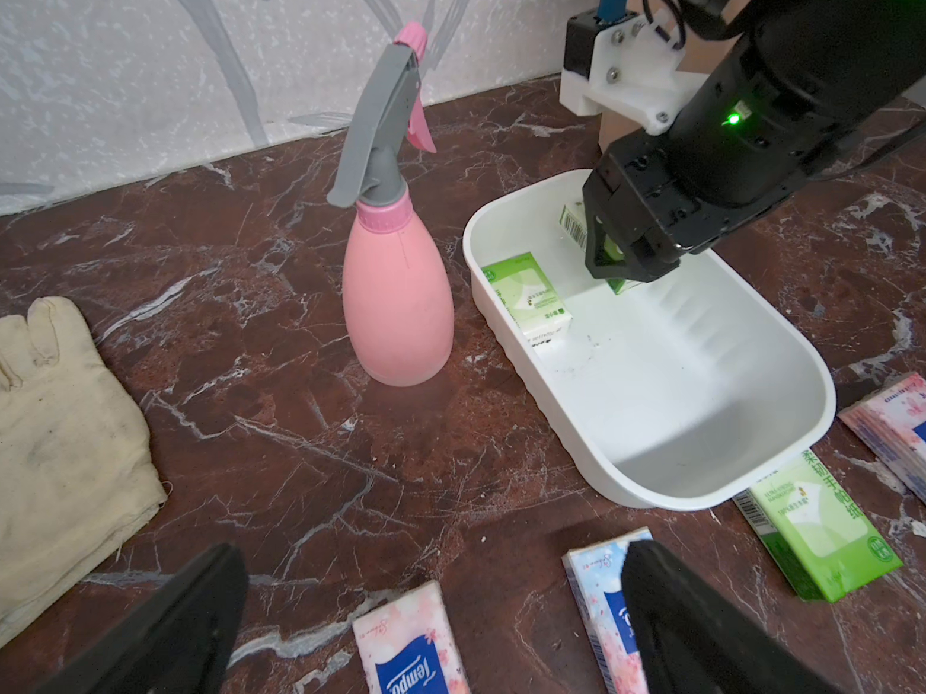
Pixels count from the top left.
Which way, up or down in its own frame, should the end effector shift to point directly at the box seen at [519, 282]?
down
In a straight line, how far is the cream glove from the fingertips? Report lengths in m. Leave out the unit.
0.377
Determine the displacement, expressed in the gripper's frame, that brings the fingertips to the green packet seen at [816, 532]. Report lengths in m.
0.225 right, then 0.114 down, then 0.097 forward
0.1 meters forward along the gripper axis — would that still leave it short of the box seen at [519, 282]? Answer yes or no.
Yes.
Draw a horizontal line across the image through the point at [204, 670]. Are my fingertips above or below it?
Above.
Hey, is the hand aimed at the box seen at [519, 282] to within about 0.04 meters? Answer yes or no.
No.
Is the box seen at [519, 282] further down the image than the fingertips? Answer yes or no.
No.
